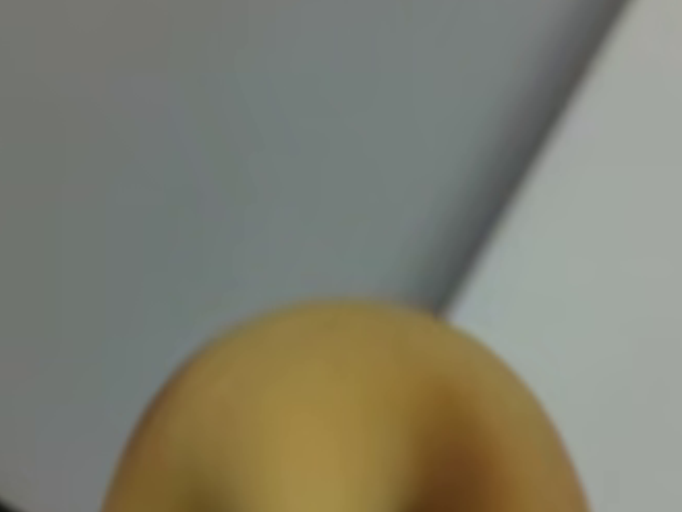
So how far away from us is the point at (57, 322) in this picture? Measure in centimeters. 38.3
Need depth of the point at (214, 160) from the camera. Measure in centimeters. 40.5
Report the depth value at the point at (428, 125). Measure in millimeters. 481
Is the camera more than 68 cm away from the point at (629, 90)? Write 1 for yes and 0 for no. 0
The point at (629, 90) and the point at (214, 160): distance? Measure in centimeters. 18.5
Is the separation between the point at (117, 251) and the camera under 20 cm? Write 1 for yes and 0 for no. 0
